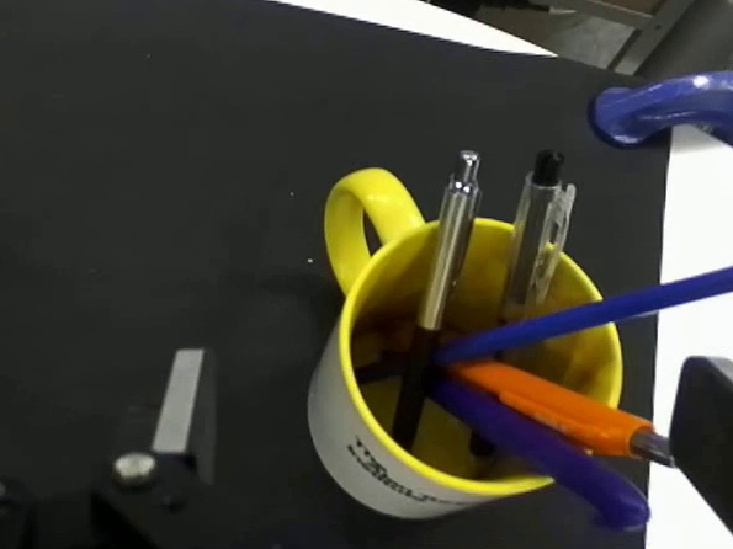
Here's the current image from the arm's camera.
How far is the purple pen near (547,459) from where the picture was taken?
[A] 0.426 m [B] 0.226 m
[B] 0.226 m
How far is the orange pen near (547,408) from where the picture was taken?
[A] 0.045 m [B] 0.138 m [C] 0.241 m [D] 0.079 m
[C] 0.241 m
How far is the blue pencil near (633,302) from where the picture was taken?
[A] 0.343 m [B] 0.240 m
[B] 0.240 m
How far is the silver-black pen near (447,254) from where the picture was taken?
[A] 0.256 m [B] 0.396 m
[A] 0.256 m
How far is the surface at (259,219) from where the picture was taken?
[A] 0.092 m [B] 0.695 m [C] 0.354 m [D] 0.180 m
[C] 0.354 m
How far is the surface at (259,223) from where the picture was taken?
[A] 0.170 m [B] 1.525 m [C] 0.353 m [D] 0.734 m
[C] 0.353 m
